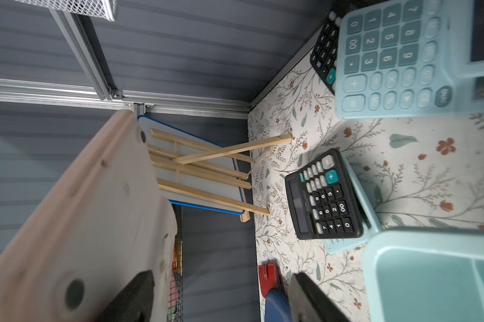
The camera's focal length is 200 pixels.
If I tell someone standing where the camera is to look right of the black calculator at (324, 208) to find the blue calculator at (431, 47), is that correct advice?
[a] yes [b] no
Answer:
[a]
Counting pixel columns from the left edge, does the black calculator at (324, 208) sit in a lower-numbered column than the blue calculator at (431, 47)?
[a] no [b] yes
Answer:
[b]
